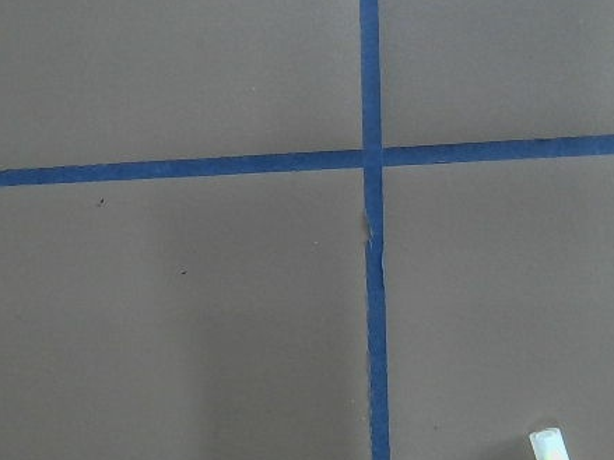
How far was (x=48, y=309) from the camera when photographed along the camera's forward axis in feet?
1.26

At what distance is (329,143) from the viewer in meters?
0.36

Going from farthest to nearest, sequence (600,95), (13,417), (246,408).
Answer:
(13,417)
(246,408)
(600,95)

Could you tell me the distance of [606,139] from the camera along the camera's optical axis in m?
0.33

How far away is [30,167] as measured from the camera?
386 millimetres

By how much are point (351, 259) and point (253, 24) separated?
0.14 meters

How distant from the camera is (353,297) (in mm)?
353

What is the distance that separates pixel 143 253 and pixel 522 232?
0.21 metres

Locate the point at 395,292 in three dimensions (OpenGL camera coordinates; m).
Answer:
(0.048, -0.034, -0.349)

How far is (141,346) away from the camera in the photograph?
37.3 centimetres

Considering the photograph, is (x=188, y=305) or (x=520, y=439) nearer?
(x=520, y=439)

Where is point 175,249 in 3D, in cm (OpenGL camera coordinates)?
(-7.5, -1.1, -37.0)

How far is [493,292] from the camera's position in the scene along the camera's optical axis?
34.0 centimetres

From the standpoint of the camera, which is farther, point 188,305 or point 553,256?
point 188,305

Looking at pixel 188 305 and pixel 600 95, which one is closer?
pixel 600 95

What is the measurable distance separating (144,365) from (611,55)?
30.4cm

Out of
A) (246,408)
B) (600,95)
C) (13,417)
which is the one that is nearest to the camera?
(600,95)

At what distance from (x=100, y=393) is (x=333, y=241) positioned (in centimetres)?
16.5

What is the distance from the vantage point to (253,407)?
36.2cm

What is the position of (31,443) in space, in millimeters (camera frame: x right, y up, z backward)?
(-165, -129, -384)

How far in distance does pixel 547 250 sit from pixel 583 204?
1.17 inches

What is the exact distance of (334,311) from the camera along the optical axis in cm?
35.4

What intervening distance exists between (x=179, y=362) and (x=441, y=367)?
14.7cm
